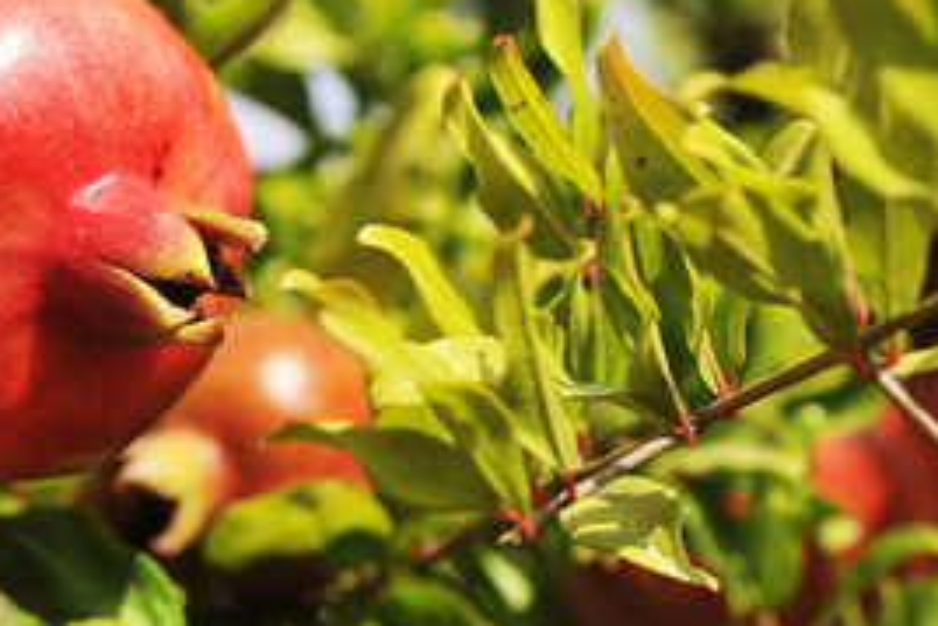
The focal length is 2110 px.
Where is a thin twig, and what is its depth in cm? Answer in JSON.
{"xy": [729, 407], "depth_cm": 30.3}
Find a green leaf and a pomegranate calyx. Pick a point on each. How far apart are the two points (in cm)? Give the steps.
Green leaf: pixel (530, 358), depth ~ 29.2 cm
Pomegranate calyx: pixel (162, 260), depth ~ 32.3 cm
Difference across the image ~ 5.2 cm
Depth difference = 32.3 - 29.2 = 3.1 cm
Distance = sqrt(difference across the image**2 + depth difference**2) = sqrt(5.2**2 + 3.1**2) = 6.1 cm
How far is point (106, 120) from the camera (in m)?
0.33
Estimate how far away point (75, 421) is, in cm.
33.5
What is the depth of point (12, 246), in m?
0.32
